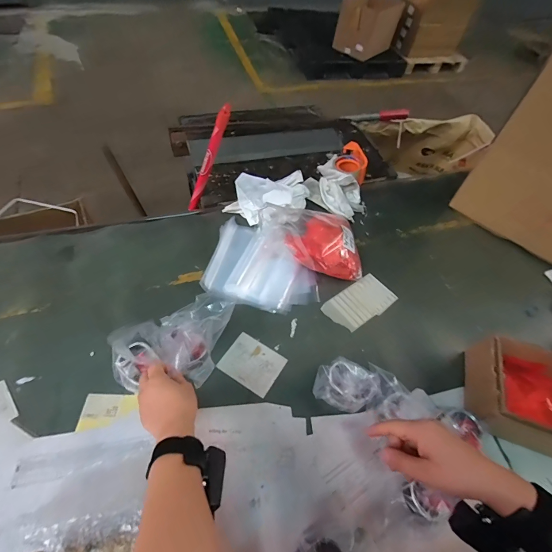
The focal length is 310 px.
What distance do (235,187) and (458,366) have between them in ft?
2.196

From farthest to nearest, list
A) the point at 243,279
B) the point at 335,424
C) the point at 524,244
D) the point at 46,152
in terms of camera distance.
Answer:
the point at 46,152 > the point at 524,244 > the point at 243,279 > the point at 335,424

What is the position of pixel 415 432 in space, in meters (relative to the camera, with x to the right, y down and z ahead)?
(0.164, 0.184, 0.368)

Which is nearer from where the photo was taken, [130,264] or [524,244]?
[130,264]

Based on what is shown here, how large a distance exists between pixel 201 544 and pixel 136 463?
210 millimetres

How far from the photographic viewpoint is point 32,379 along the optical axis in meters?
0.535

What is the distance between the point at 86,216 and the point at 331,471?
3.642ft

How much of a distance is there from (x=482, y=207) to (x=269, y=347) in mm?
771

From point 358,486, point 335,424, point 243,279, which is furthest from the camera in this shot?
point 243,279

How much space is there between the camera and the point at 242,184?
2.809 feet

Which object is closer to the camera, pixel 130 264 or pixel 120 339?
pixel 120 339

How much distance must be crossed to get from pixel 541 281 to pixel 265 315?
2.150 feet

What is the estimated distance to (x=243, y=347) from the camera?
596mm

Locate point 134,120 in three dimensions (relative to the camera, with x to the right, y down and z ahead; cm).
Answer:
(-98.4, -108.0, 218.0)

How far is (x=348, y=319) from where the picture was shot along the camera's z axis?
2.134 feet

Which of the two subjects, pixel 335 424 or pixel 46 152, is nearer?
pixel 335 424

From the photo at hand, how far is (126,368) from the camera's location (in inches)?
19.87

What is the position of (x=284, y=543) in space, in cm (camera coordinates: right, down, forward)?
(1.2, 37.2, 43.5)

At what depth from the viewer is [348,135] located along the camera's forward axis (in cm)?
103.3

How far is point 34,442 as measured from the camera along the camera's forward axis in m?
0.479

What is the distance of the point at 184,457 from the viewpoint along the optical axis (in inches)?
14.13

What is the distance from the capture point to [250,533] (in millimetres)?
440

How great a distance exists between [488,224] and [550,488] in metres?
0.702
